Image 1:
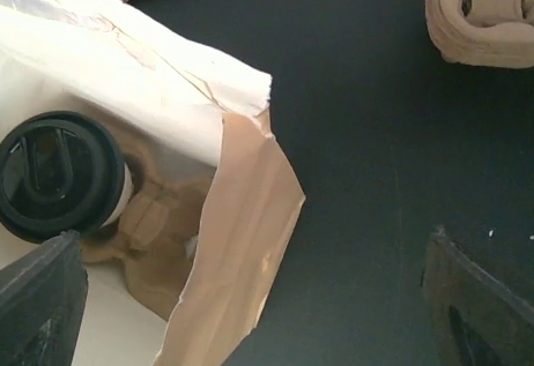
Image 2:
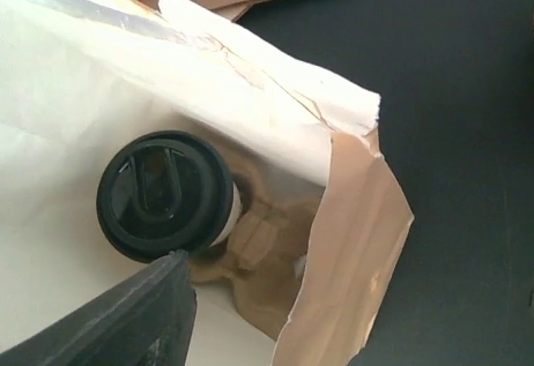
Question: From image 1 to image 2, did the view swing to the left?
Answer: yes

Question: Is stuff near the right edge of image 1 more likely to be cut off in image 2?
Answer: yes

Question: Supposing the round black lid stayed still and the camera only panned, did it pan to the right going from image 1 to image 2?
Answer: no

